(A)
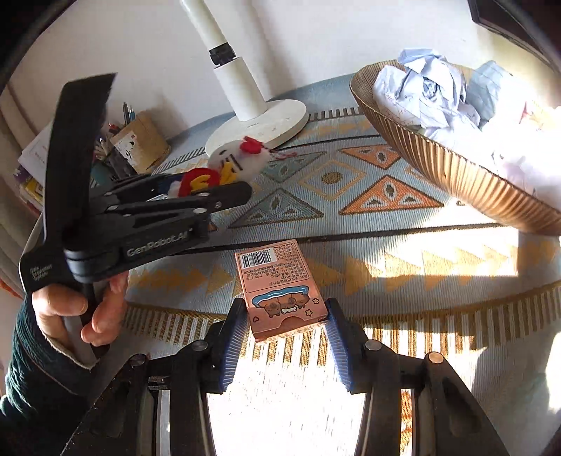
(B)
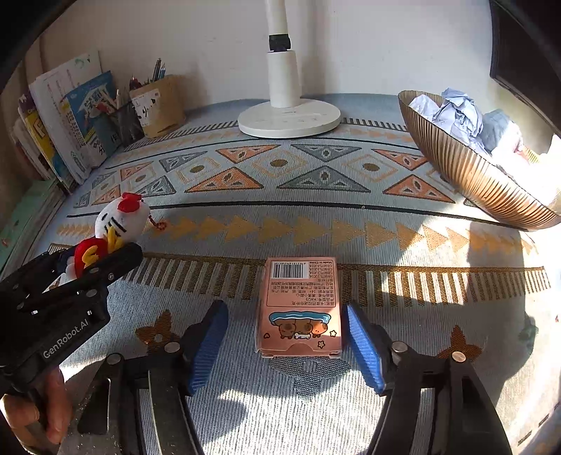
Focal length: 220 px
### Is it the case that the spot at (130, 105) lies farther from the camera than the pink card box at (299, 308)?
Yes

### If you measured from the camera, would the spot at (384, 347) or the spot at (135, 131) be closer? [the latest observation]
The spot at (384, 347)

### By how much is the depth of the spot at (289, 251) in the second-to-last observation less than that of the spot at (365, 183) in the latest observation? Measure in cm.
6.3 centimetres

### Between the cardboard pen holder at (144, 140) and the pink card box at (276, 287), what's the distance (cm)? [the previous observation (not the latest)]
41.7 centimetres

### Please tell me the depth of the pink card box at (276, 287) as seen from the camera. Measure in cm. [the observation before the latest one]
11.6 centimetres

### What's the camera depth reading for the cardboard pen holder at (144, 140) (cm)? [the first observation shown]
32.5 centimetres

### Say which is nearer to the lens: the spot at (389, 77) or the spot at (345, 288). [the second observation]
The spot at (345, 288)

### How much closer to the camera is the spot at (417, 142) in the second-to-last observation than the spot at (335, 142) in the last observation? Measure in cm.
15.9 centimetres

